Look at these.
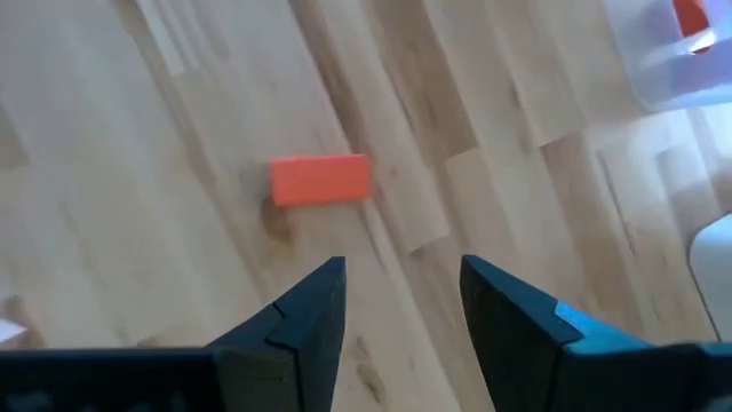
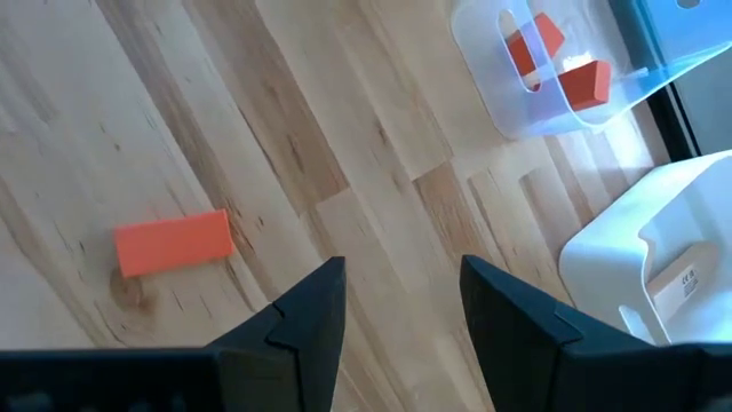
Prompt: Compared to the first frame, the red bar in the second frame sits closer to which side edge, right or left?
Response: Left.

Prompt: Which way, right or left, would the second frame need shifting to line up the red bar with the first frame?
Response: Right.

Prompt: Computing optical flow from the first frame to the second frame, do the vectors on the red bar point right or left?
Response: Left.

